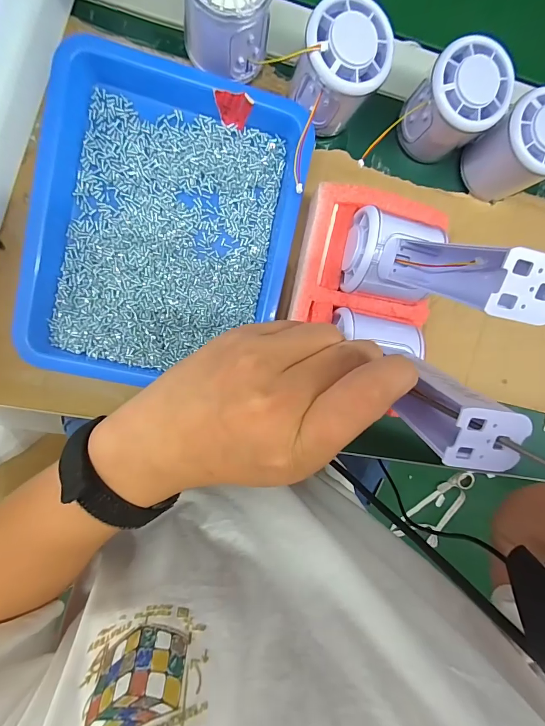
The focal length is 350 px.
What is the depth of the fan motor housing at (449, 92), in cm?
25.2
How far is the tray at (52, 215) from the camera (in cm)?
24.8
